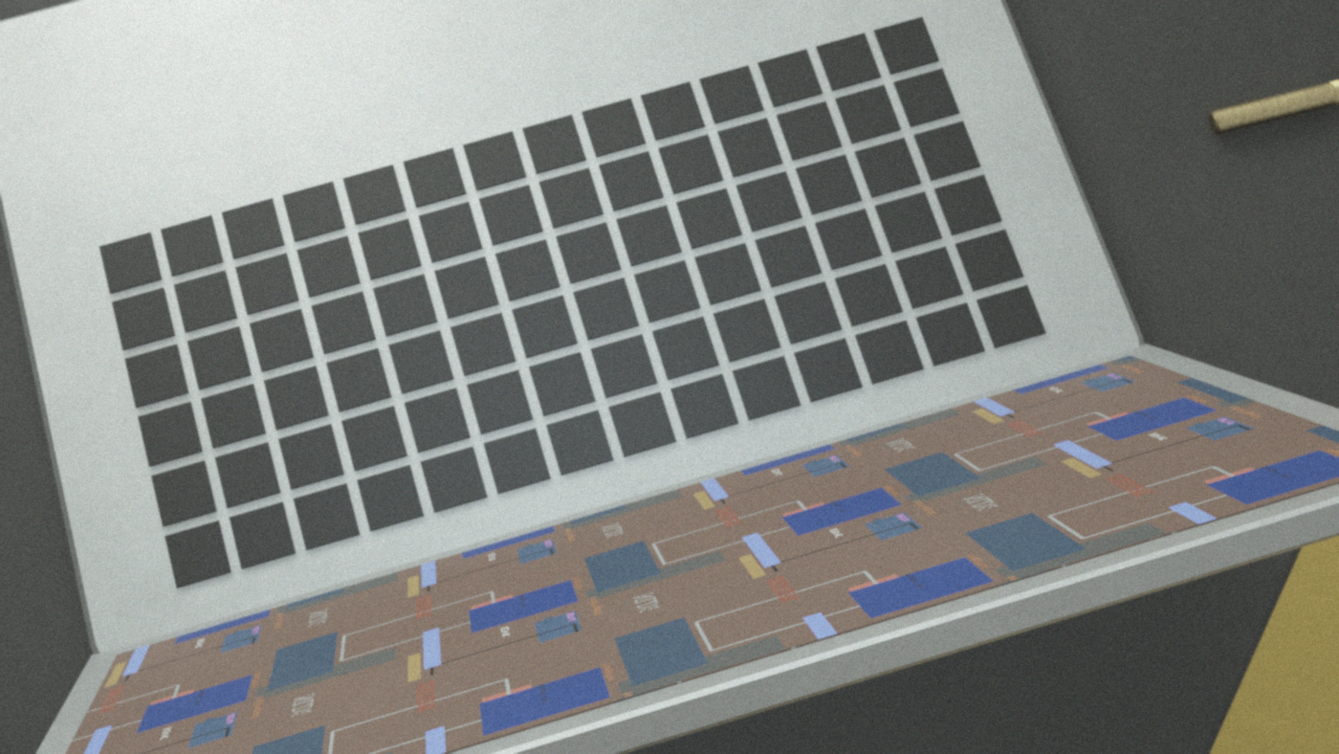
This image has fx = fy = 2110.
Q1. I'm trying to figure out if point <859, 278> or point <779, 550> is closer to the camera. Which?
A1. point <779, 550>

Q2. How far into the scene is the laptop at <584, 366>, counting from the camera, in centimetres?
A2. 62.2

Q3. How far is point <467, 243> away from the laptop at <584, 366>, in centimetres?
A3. 5.4

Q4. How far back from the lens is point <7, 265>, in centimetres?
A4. 65.2

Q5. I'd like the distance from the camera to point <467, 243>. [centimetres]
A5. 63.7

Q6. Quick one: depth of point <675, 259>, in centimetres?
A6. 63.5

